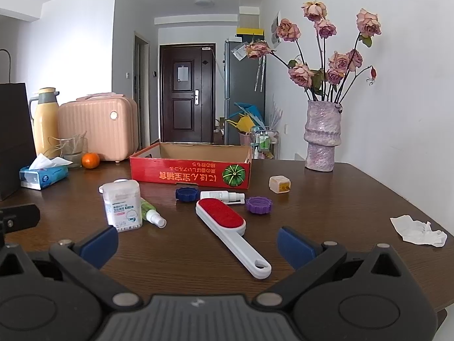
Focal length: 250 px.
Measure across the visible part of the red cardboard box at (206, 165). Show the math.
True size ≈ 31.9 cm
Edge pixels: (130, 161), (249, 168)
Size in pixels = √((249 − 130)² + (168 − 161)²) = 119 px
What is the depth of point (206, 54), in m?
4.64
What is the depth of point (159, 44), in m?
4.63
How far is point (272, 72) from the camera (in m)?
2.64
